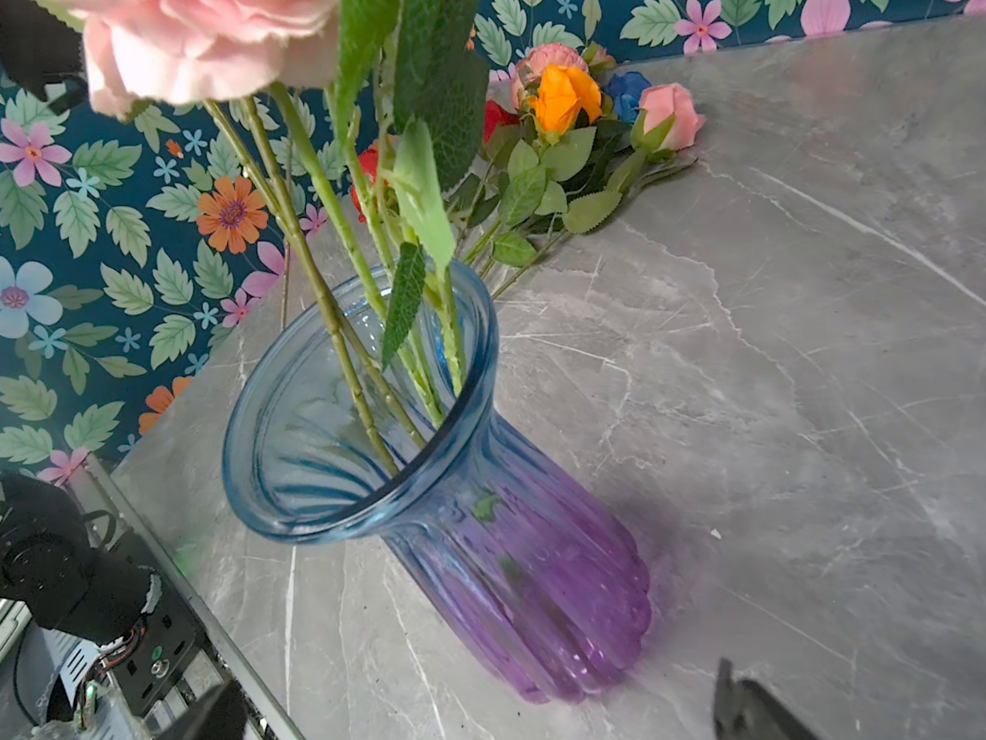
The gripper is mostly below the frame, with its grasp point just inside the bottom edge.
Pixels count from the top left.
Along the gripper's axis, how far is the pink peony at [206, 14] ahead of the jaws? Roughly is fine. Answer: 6 cm ahead.
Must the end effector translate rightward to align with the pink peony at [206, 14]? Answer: No
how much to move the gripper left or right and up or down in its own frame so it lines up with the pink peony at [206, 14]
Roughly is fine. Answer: You'd move 5 cm to the left and 10 cm up.
